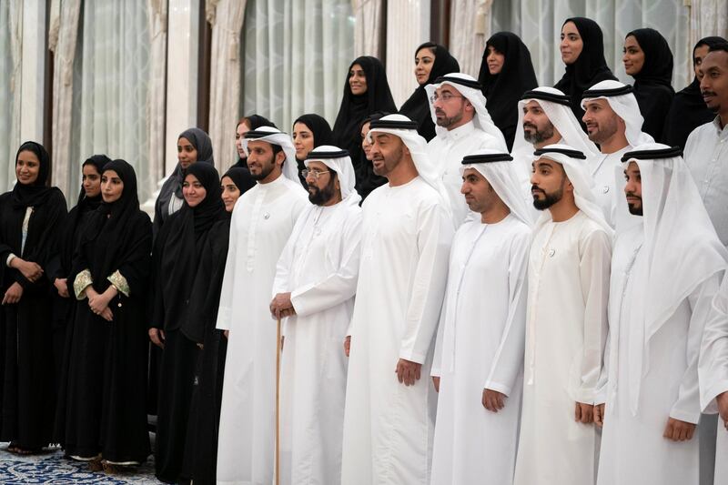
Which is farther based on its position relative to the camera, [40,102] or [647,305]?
[40,102]

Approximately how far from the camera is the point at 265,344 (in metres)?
5.29

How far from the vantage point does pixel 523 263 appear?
13.4 ft

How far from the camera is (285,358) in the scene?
5.05 m

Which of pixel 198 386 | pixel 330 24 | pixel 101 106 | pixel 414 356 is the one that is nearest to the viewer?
pixel 414 356

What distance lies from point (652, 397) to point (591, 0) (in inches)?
159

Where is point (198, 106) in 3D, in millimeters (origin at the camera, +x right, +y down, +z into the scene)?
(-1545, -1269, 9570)

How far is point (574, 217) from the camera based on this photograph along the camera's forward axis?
390 cm

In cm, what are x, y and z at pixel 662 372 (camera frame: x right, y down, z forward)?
(102, 45, 350)

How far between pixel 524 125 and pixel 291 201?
4.66 feet

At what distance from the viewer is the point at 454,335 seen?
165 inches

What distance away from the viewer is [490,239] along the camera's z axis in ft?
13.8

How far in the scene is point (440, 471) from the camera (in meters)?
4.18

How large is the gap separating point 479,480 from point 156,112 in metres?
6.62

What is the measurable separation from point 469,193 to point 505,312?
51 centimetres

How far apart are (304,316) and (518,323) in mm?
1333

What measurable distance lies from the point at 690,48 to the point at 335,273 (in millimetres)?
2803

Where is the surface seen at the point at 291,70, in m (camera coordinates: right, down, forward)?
(-0.64, -1.53, 9.10)

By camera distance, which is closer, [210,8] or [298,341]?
[298,341]

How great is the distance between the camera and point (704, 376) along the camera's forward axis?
10.9ft

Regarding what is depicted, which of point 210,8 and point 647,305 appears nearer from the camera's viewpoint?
point 647,305

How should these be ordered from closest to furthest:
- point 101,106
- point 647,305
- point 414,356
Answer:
1. point 647,305
2. point 414,356
3. point 101,106

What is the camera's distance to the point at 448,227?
15.0 feet
